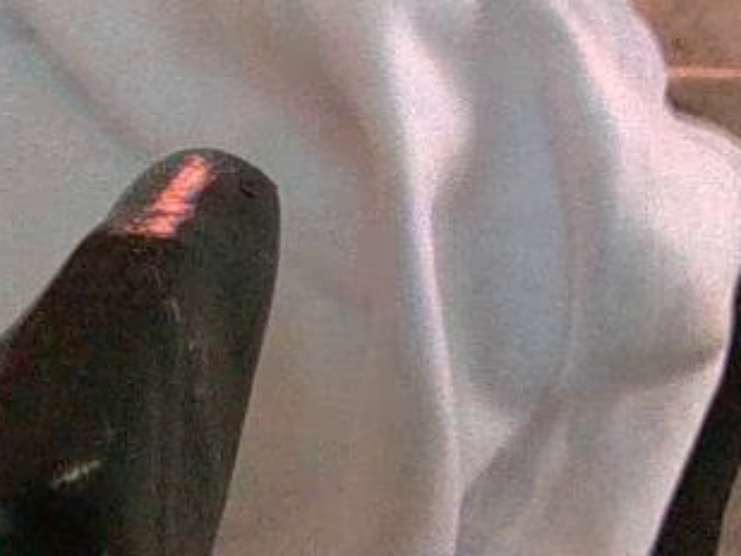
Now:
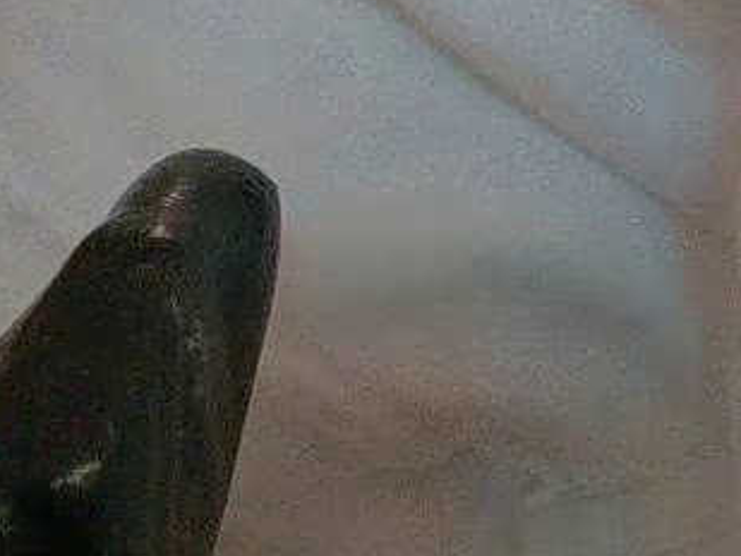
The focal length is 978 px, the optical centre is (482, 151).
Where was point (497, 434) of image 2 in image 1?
hidden
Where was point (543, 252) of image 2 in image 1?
hidden
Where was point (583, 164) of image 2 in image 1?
hidden
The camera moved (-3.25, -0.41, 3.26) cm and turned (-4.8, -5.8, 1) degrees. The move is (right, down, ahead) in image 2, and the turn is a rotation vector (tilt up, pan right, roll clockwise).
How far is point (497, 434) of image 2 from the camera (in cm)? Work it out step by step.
Same point in image 1: hidden, so can't triangulate
Depth by eye: about 11.3 cm
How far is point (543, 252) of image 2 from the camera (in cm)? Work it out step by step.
Same point in image 1: hidden, so can't triangulate
Depth by eye: about 10.8 cm
